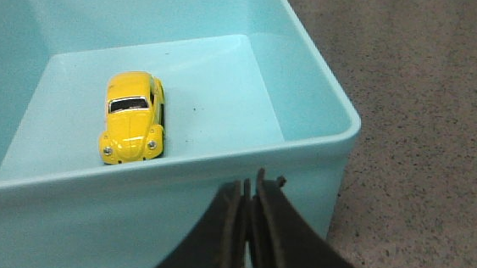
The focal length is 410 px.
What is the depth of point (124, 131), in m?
0.304
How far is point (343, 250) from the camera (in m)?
0.251
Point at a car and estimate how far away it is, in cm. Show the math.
Pixel: (132, 138)
Opposite edges: (105, 117), (163, 117)
Size in the image = 163 − 105 = 58 px
True size ≈ 4.5 cm
Distance from the camera = focal length × true size ÷ size in the image = 410 × 4.5 ÷ 58 = 31.8 cm
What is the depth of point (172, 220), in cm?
19.7
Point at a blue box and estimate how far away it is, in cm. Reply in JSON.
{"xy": [70, 226], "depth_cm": 18.7}
